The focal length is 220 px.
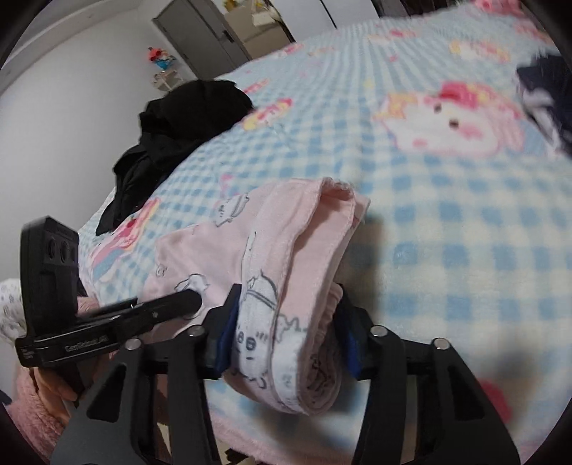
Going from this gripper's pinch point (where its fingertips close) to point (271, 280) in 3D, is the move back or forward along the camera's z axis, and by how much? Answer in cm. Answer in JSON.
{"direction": "back", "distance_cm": 4.7}

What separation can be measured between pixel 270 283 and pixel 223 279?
0.07 meters

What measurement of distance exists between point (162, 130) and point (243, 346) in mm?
525

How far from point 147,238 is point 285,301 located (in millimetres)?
282

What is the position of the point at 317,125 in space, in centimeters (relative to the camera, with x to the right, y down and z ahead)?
(3.9, -12.7, 23.6)

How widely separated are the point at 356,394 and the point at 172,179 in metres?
0.42

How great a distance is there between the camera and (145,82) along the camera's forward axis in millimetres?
1703

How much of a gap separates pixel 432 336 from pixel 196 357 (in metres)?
0.10

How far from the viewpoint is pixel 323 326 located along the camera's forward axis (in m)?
0.08

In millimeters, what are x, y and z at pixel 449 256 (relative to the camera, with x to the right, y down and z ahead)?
(82, 11, 87)

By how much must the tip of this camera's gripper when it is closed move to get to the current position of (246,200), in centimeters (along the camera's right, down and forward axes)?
(-2.6, -5.8, 1.0)

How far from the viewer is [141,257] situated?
250 millimetres

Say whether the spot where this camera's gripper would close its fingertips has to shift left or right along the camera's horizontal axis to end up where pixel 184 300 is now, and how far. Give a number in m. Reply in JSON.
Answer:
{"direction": "left", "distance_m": 0.072}

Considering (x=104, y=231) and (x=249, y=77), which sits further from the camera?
(x=249, y=77)

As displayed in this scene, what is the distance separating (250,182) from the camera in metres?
0.22

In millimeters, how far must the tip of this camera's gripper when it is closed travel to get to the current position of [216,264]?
55

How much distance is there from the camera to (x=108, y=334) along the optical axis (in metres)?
0.08

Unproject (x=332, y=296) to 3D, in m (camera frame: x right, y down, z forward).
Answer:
(0.021, 0.027, 0.092)

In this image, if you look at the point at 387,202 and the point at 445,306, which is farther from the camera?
the point at 387,202

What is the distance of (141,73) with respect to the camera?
1631mm

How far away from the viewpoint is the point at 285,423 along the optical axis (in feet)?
0.27

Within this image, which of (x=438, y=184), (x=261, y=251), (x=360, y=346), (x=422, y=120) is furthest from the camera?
(x=422, y=120)

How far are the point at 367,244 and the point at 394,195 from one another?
40 mm

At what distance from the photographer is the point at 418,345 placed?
65mm

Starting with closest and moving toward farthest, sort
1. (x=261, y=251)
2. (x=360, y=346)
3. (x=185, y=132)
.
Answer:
(x=360, y=346), (x=261, y=251), (x=185, y=132)

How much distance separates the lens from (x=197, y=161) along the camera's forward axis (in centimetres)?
35.6
